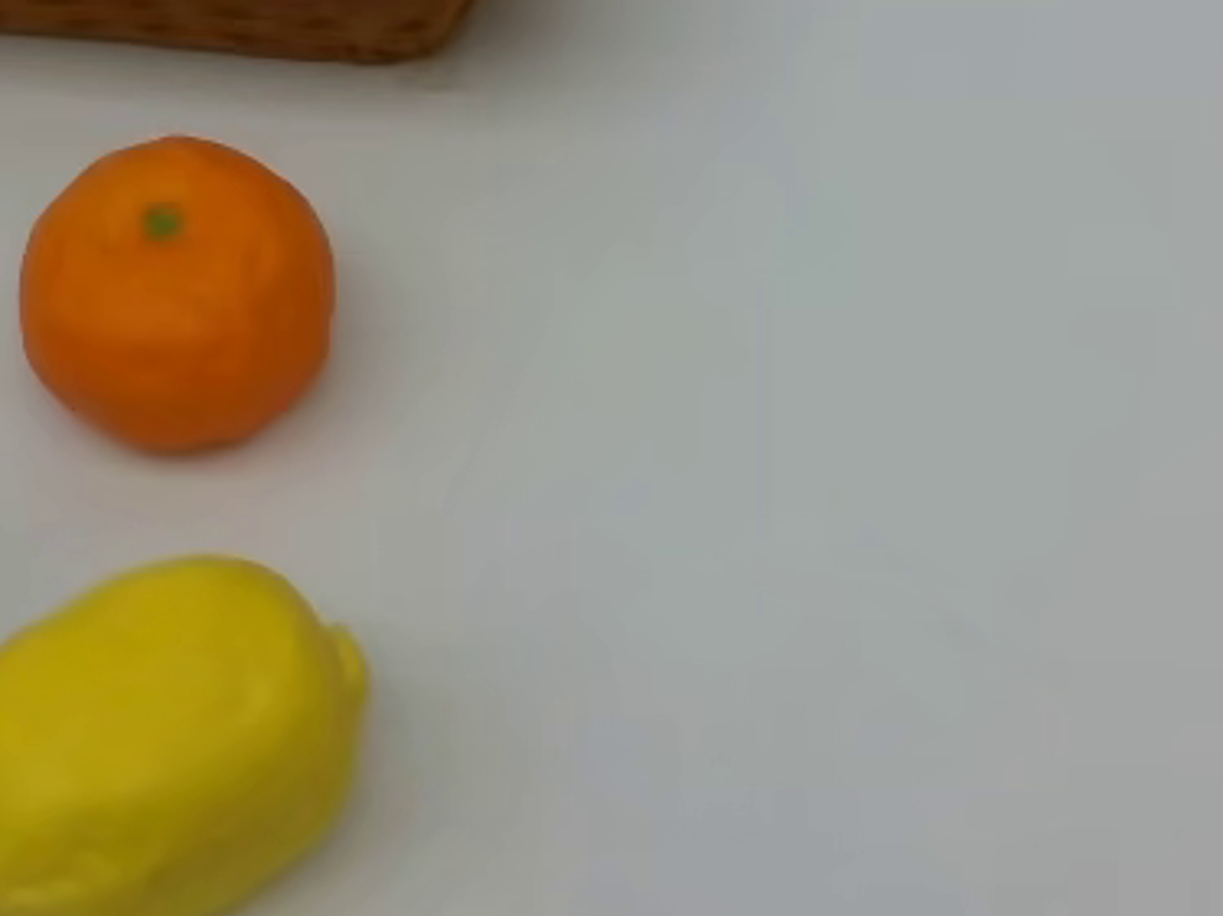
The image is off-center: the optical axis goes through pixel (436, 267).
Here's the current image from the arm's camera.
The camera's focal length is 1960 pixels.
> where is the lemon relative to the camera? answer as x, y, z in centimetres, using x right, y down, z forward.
[-5.2, 8.8, 35.5]
